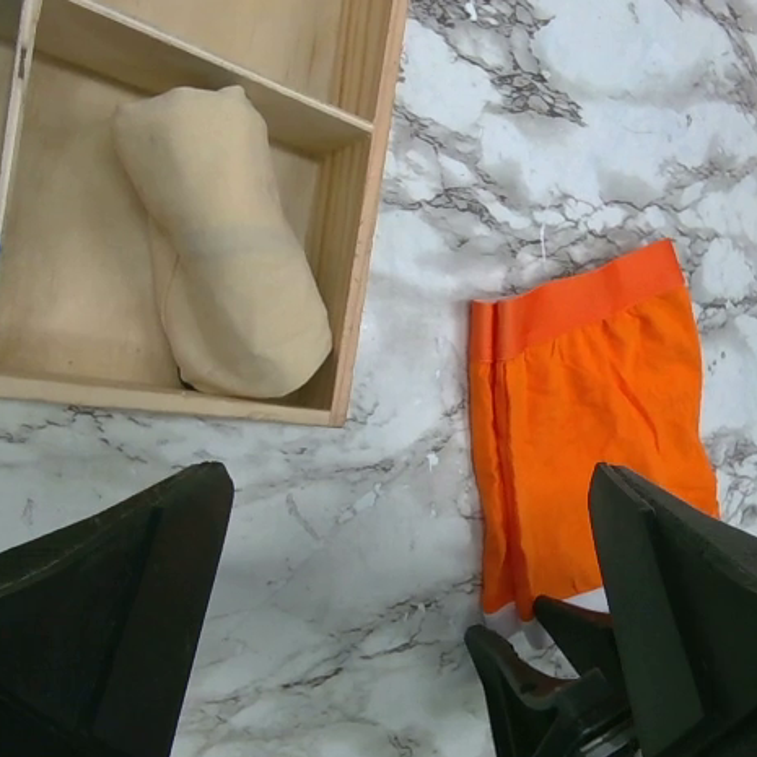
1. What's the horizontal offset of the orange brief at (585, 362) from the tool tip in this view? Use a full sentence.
The left/right gap between the gripper fingers and the orange brief measures 9.1 centimetres right.
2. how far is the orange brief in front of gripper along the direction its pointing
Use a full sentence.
In the gripper's forward direction, the gap from the tips to the orange brief measures 16.6 centimetres.
